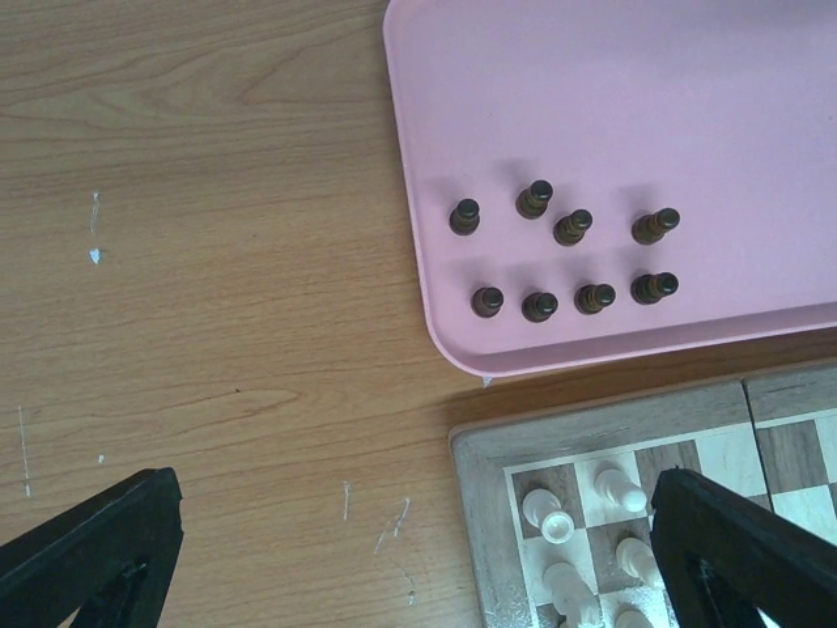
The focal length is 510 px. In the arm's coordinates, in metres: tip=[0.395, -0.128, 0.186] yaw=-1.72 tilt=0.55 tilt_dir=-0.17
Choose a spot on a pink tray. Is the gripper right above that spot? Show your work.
Pink tray: pixel (689, 105)
Spot straight below the gripper: (413, 420)
Offset right in the image ≈ 0.152 m
Offset up in the image ≈ 0.170 m
Image right, in the arm's axes = (cos(yaw), sin(yaw)) = (cos(-1.72), sin(-1.72)) = (-0.149, -0.989)
Image up, in the arm's axes = (-sin(yaw), cos(yaw)) = (0.989, -0.149)
Move = offset right * image right + offset up * image up = 0.152 * (-0.149, -0.989) + 0.170 * (0.989, -0.149) = (0.145, -0.176) m
Goal = tip + move = (0.395, -0.128) + (0.145, -0.176) = (0.540, -0.304) m
Length of the move = sqrt(0.145^2 + (-0.176)^2) = 0.228 m
Lined up (within 0.02 m)? 0.228 >= 0.02, so no
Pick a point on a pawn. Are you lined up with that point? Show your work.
Pawn: pixel (542, 506)
Spot straight below the gripper: (413, 420)
Offset right in the image ≈ 0.056 m
Offset up in the image ≈ -0.034 m
Image right, in the arm's axes = (cos(yaw), sin(yaw)) = (cos(-1.72), sin(-1.72)) = (-0.149, -0.989)
Image up, in the arm's axes = (-sin(yaw), cos(yaw)) = (0.989, -0.149)
Move = offset right * image right + offset up * image up = 0.056 * (-0.149, -0.989) + (-0.034) * (0.989, -0.149) = (-0.042, -0.050) m
Goal = tip + move = (0.395, -0.128) + (-0.042, -0.050) = (0.353, -0.178) m
Length of the move = sqrt((-0.042)^2 + (-0.050)^2) = 0.065 m
Lined up (within 0.02 m)? 0.065 >= 0.02, so no
